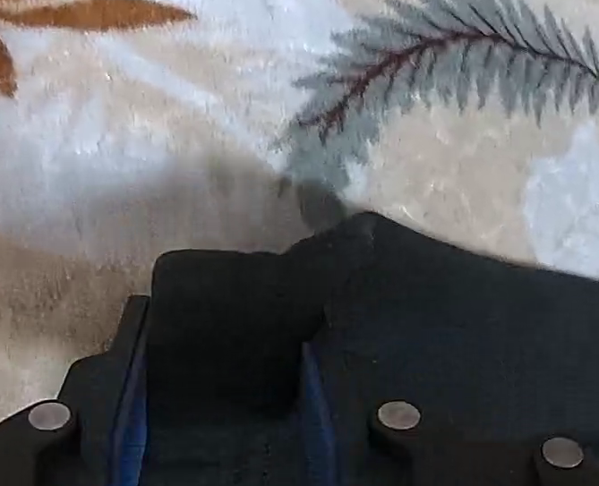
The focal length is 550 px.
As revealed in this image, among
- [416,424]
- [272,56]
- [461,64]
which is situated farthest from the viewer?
[461,64]

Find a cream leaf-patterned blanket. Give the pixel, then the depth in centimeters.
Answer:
[71,120], 12.6 centimeters

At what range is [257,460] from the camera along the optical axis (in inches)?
4.68

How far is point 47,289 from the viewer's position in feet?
0.398

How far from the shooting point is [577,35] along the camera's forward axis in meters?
0.266

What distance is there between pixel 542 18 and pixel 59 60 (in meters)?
0.235

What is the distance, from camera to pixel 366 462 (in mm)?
77

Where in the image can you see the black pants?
(474, 344)

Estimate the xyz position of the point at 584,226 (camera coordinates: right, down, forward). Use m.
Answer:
(0.140, -0.004, 0.244)

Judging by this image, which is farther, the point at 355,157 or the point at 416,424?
the point at 355,157

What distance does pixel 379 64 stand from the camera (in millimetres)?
182

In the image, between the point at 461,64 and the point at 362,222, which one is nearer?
the point at 362,222

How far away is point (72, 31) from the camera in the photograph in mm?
127

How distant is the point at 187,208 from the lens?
0.466 ft

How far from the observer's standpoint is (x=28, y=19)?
120mm

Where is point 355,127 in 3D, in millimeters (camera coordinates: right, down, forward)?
(18, -37, 173)

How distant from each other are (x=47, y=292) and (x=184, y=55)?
74 millimetres

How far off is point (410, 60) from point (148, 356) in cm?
14.1

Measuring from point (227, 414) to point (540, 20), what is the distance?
0.242 metres
